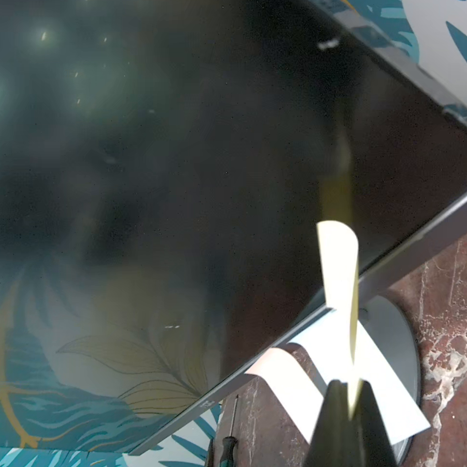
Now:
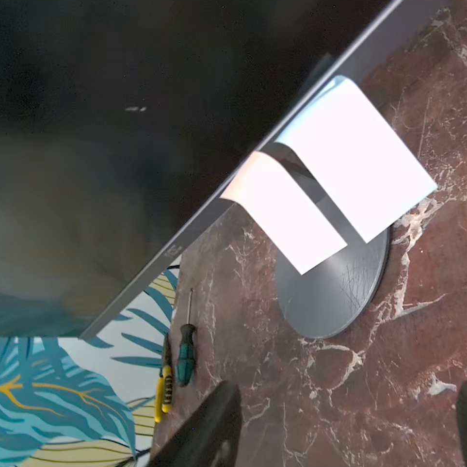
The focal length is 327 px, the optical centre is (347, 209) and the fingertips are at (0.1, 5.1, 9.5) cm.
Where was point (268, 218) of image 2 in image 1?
[287, 397]
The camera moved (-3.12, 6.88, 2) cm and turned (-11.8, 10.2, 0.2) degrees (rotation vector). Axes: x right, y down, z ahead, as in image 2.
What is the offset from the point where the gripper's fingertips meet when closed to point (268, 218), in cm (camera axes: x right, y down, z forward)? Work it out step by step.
Match in image 1: (287, 397)
Lens distortion: small, but non-square pixels can throw off triangulation
Estimated depth ≈ 21.8 cm
Right of the camera = (x − centre x) × depth ÷ focal length = (268 − 347) × 21.8 ÷ 327 = -5.3 cm
Down from the camera = (y − centre y) × depth ÷ focal length = (218 − 209) × 21.8 ÷ 327 = 0.6 cm
Offset = (right, down, depth) − fingertips = (-5.3, 0.6, 21.8) − (0.1, 5.1, 9.5) = (-5.4, -4.5, 12.3) cm
If I closed now, would that point be between the fingertips? no
